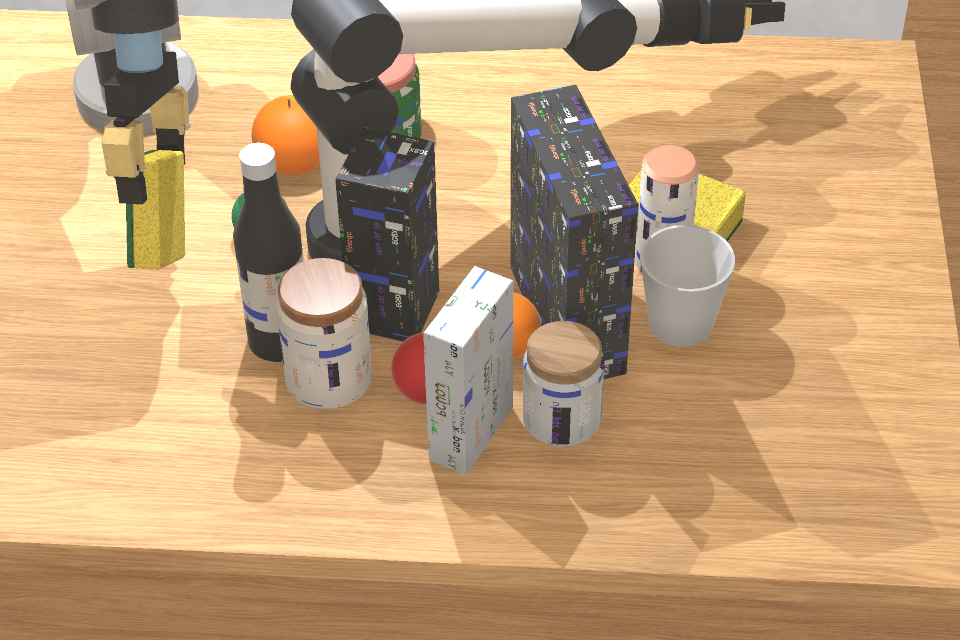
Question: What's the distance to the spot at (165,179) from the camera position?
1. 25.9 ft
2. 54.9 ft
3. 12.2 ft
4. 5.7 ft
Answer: 4

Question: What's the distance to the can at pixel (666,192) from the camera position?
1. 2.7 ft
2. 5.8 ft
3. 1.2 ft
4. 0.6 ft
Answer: 2

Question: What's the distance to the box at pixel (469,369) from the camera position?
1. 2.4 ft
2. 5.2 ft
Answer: 2

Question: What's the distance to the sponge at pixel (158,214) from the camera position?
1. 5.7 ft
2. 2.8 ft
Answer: 1

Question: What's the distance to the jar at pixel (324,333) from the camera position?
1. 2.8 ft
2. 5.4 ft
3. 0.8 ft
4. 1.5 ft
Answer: 2

